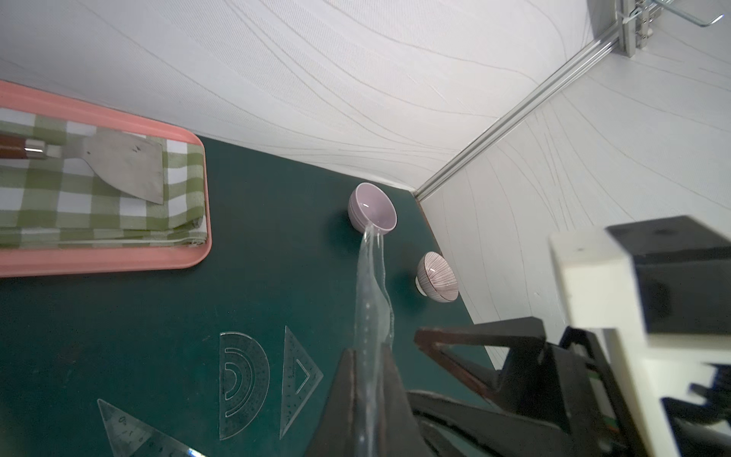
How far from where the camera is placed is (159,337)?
272 mm

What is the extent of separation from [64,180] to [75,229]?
0.060 meters

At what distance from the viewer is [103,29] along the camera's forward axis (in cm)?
29.7

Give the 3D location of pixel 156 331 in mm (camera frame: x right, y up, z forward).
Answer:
(-219, -111, 274)

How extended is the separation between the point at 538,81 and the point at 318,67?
0.531 meters

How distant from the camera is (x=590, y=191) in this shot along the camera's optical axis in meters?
0.560

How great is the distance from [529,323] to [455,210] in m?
0.654

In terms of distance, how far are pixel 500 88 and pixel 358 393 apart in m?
0.694

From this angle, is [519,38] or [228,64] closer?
[228,64]

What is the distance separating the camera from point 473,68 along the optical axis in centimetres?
52.1

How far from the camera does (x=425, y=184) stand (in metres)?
0.830

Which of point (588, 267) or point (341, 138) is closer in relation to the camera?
point (588, 267)

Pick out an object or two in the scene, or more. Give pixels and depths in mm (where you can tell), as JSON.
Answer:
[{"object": "pink tray", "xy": [118, 262], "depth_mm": 277}, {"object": "pouch", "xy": [370, 285]}]

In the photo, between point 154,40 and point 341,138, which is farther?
point 341,138

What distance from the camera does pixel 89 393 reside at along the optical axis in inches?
8.88

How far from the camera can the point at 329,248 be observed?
0.489 metres

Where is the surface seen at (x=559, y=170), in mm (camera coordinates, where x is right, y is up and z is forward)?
(469, 110, 603)

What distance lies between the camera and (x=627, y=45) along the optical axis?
510 mm
